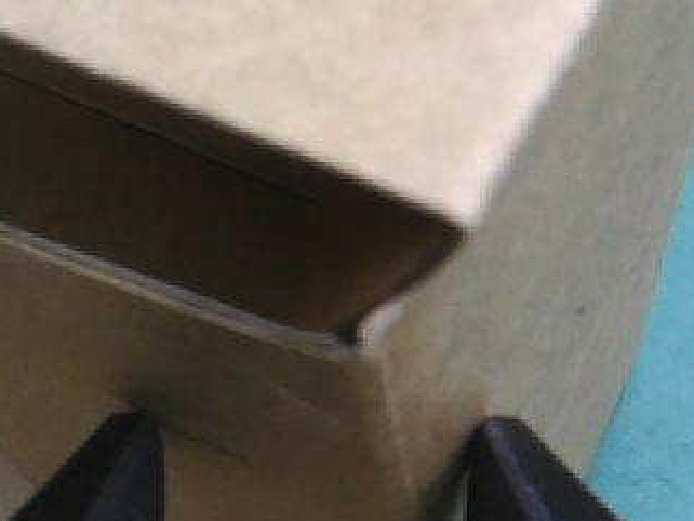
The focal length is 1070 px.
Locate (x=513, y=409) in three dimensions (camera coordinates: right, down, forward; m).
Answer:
(0.020, 0.018, 0.133)

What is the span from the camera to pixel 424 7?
0.277 ft

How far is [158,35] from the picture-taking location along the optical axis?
8.7cm

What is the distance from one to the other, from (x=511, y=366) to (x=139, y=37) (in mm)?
57

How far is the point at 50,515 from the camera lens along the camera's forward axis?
0.307 ft

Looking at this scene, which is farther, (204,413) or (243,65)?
(204,413)

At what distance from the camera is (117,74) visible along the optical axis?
85 millimetres

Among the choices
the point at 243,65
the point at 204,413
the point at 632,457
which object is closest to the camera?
the point at 243,65

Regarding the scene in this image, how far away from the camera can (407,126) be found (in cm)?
8.0

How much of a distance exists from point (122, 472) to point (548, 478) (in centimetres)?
4.0

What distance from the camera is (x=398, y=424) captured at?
0.090m

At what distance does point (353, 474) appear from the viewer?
0.340 ft

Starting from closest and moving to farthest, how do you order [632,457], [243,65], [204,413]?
[243,65] < [204,413] < [632,457]

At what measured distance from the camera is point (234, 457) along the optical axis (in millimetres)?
119

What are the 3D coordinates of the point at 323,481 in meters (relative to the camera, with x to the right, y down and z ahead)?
(-0.002, 0.022, 0.110)

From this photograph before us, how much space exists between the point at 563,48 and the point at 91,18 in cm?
3.9

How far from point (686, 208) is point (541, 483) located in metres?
0.216

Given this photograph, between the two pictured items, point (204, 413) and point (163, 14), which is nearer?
point (163, 14)

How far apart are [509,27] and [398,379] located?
0.029 m

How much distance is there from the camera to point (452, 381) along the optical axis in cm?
9.9

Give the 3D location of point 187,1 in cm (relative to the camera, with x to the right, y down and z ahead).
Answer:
(-1.3, -2.2, 8.8)

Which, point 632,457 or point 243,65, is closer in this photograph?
point 243,65

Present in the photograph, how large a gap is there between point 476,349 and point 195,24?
0.040m
